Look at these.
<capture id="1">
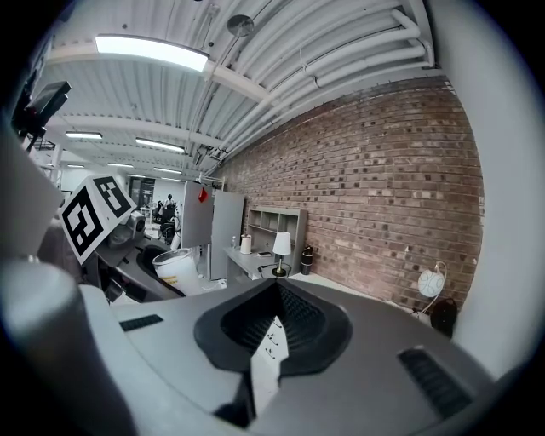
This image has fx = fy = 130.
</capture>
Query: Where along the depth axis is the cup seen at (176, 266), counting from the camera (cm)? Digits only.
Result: 12.2
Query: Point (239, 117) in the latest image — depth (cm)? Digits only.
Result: 188.3
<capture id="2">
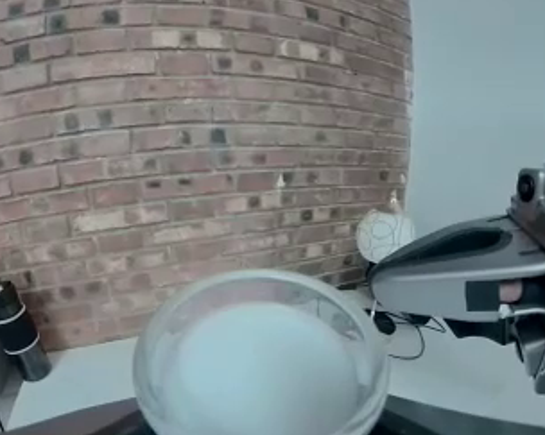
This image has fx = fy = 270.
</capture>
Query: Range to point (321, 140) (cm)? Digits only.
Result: 78.6
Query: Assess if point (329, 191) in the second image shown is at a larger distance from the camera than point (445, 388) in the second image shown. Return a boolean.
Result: True
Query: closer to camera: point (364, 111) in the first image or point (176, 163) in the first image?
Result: point (364, 111) in the first image
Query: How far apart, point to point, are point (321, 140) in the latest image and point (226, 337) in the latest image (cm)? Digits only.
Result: 78.3
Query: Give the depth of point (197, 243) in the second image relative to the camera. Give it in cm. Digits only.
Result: 68.7
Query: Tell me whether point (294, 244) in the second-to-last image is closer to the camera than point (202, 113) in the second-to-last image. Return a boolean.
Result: True
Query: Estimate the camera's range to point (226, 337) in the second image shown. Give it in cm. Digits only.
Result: 6.3
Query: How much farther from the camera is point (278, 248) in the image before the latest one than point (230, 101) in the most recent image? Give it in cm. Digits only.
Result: 39.2
